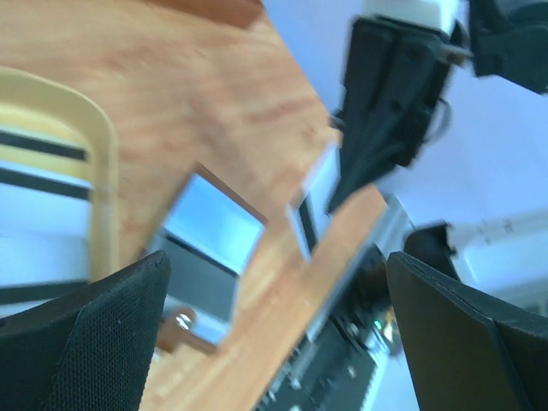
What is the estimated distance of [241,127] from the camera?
50.9 cm

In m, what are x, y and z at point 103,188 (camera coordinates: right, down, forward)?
(-0.141, -0.014, 0.306)

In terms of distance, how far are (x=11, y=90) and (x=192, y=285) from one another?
209 millimetres

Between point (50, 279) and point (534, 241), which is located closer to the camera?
point (50, 279)

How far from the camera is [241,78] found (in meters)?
0.56

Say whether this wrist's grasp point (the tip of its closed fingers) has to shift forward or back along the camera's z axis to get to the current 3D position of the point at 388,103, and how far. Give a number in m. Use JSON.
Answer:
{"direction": "forward", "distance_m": 0.092}

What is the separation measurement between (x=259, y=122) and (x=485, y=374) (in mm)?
501

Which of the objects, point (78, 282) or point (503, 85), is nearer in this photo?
point (78, 282)

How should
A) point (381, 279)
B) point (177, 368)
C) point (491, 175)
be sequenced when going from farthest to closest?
point (491, 175) > point (381, 279) > point (177, 368)

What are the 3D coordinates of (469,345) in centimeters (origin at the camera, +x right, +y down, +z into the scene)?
(4.4, 3.2, 8.2)

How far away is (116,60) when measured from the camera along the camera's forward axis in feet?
1.32

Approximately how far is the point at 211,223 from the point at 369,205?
0.40m

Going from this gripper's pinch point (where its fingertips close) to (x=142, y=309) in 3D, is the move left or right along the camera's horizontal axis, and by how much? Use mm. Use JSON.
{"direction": "left", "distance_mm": 44}

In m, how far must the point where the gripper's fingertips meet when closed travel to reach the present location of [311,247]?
0.11

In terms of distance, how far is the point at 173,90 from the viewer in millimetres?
445

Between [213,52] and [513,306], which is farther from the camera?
[213,52]

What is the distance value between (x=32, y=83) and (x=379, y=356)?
501 millimetres

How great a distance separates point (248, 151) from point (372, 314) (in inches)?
11.45

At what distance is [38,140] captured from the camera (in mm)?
297

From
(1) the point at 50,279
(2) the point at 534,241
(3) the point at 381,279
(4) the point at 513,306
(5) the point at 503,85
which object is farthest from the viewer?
(5) the point at 503,85

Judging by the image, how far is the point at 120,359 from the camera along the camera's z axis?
0.10 m

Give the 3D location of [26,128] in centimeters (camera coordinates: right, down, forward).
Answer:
(-19.6, -6.1, 29.4)

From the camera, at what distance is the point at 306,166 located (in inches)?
23.07

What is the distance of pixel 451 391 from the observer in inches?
3.58

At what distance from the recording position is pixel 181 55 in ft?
1.58

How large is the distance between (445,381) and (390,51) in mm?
205

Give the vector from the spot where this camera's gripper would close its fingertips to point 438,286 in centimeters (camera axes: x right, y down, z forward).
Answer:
(4.3, 0.2, -4.9)
